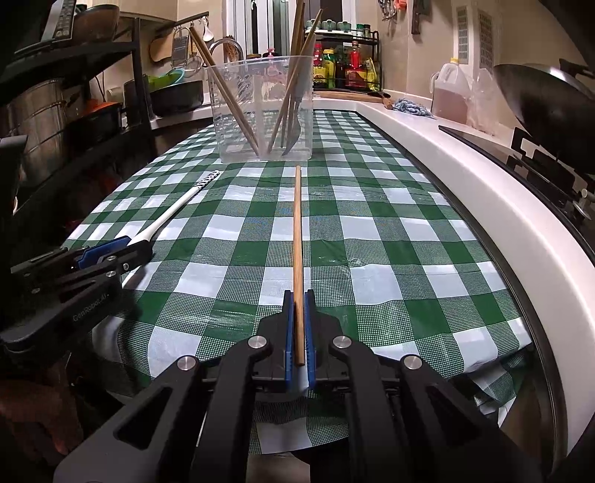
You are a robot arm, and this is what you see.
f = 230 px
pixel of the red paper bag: Not found
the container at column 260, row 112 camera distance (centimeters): 28
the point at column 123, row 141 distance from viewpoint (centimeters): 59
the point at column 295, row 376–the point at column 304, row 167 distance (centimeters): 26
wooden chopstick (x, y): column 298, row 238
